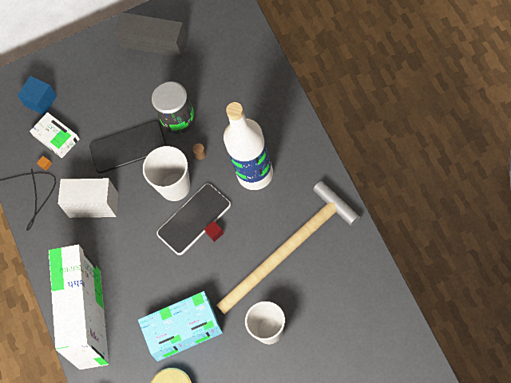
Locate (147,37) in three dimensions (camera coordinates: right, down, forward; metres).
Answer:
(-0.235, -0.336, 2.395)

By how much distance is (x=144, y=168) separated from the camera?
2.23 m

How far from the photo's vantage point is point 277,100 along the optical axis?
7.781 ft

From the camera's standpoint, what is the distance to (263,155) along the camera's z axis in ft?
7.16

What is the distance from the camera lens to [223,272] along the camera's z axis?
223.9 cm

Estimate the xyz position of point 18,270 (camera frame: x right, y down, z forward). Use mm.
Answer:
(-653, 219, 3043)

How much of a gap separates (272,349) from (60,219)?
0.54m

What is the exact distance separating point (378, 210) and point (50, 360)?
963 millimetres

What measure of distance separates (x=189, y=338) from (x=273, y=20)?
1366mm

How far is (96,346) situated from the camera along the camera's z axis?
2116 mm

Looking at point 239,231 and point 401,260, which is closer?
point 239,231

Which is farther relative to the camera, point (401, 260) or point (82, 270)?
point (401, 260)

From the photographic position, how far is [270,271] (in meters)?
2.21

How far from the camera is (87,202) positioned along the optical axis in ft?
7.37

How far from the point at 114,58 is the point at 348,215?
65.5 cm

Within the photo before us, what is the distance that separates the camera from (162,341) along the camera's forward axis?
7.010ft

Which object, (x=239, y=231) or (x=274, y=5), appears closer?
(x=239, y=231)
